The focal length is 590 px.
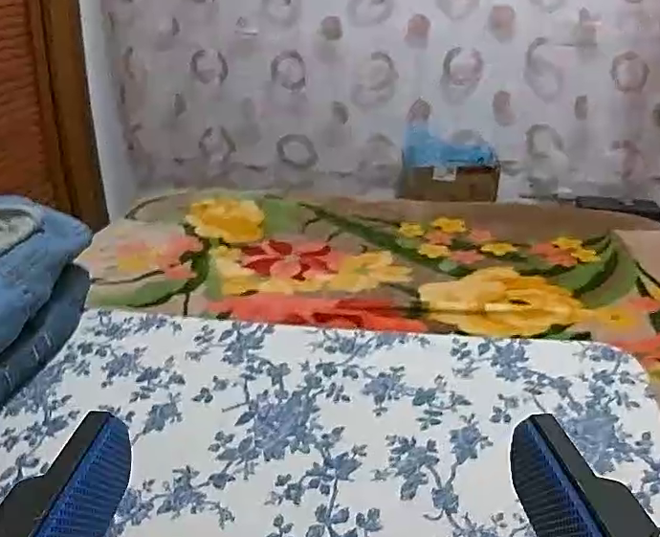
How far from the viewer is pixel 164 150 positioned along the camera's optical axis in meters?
2.48

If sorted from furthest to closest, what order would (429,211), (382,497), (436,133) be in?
1. (436,133)
2. (429,211)
3. (382,497)

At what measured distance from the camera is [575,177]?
7.118ft

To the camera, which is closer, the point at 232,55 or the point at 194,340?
the point at 194,340

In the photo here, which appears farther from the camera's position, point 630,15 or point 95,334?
point 630,15

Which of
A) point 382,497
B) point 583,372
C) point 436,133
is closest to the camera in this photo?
point 382,497

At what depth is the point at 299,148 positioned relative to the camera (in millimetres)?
2355

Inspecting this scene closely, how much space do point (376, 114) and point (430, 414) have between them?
1.92 metres

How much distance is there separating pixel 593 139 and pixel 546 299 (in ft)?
3.91

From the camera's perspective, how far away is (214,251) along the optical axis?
4.482ft

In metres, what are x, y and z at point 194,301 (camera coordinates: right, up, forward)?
(-0.264, -0.063, 1.171)

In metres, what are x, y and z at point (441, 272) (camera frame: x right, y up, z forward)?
(0.240, -0.008, 1.304)

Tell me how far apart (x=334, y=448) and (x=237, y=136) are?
2.08 metres

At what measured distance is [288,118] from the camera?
7.588 feet

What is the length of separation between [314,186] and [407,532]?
82.69 inches

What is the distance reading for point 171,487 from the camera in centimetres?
41.8

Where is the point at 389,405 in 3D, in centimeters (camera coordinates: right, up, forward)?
(4.7, -10.7, 47.0)

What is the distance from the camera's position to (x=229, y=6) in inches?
85.47

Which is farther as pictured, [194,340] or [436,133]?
[436,133]

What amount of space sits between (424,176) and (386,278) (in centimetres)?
86.4

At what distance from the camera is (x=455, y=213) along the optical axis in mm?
1589

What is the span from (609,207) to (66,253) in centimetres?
200.2

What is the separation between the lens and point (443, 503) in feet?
1.24
